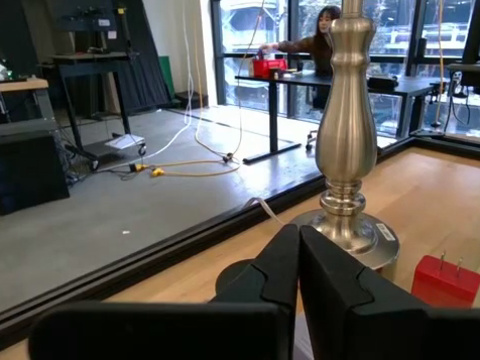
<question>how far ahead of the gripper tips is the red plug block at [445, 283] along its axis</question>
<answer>About 123 mm</answer>
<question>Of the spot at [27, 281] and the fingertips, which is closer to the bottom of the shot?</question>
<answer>The spot at [27, 281]</answer>
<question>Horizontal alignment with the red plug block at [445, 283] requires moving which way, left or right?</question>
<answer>Right</answer>
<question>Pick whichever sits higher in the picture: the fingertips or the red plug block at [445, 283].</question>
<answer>The fingertips</answer>
